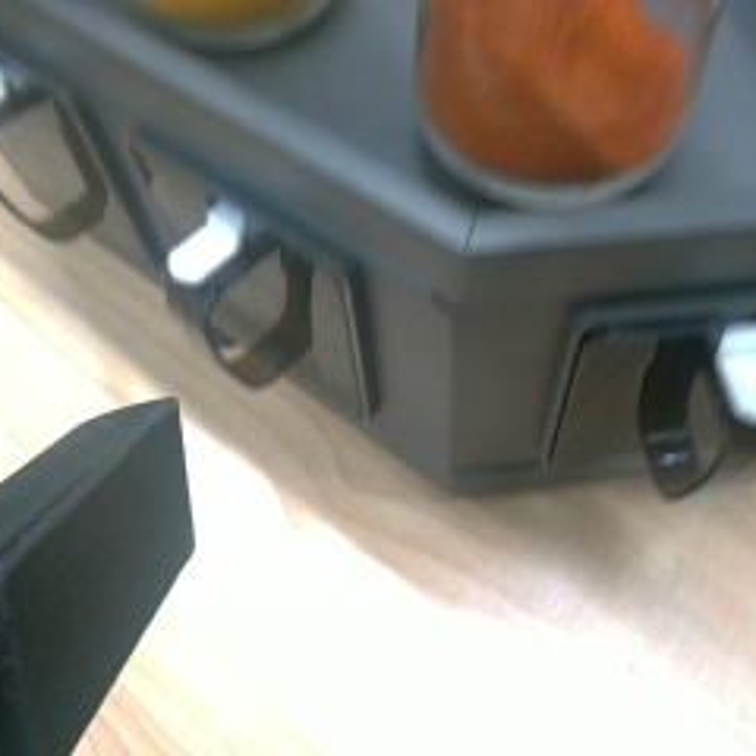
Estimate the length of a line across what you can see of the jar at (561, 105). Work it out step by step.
Real span: about 5.6 cm
Endpoints: (420, 105), (688, 105)
Apparent span = 688 - 420 = 268 px
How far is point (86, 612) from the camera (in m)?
0.070
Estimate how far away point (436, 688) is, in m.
0.206
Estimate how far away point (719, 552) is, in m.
0.230
